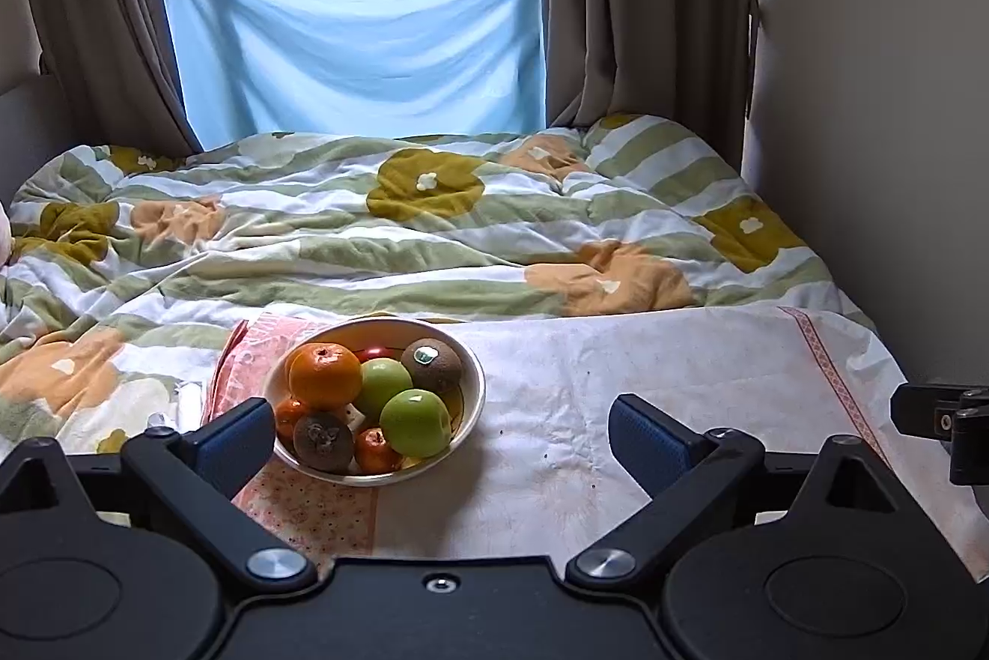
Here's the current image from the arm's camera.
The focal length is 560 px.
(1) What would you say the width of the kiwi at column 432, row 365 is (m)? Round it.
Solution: 0.05 m
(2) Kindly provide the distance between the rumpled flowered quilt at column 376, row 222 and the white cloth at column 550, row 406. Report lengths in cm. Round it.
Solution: 74 cm
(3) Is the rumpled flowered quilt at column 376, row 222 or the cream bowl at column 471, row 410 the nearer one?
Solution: the cream bowl
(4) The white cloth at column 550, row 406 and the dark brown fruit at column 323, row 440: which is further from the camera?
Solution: the white cloth
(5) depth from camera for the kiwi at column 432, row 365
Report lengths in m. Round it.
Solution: 0.49 m
